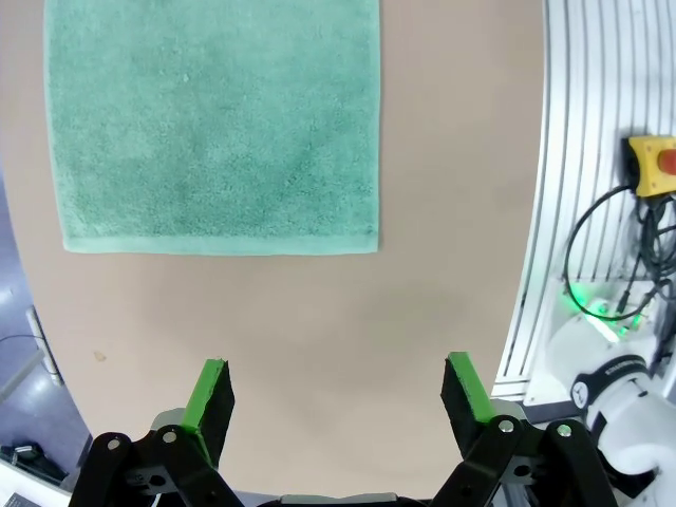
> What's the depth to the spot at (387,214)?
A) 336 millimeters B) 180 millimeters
A
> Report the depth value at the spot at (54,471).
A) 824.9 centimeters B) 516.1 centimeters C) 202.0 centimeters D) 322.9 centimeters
C
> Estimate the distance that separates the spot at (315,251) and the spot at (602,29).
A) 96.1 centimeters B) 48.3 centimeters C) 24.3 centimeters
B
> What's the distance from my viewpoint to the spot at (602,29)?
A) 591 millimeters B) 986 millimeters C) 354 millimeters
C
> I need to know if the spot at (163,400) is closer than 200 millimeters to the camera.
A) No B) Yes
A
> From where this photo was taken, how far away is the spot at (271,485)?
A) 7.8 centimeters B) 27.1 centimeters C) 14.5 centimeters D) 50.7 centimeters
D
